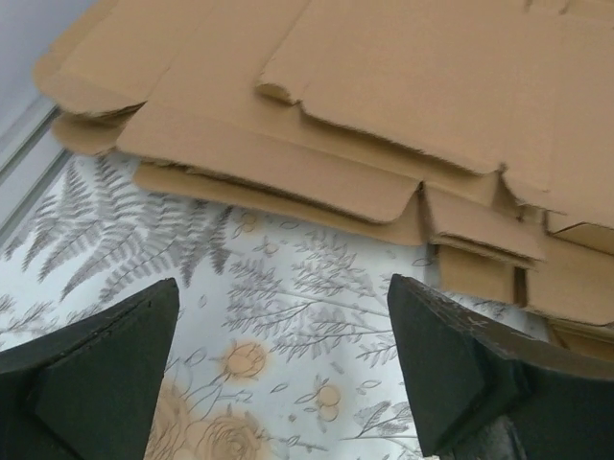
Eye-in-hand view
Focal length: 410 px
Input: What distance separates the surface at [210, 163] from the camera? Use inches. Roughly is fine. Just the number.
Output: 9
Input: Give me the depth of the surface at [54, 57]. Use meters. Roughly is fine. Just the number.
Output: 0.27
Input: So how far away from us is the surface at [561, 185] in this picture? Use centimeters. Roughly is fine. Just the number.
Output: 25
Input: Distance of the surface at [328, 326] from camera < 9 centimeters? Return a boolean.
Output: false
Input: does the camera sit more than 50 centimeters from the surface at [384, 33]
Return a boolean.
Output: false
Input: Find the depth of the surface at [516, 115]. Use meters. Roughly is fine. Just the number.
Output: 0.27
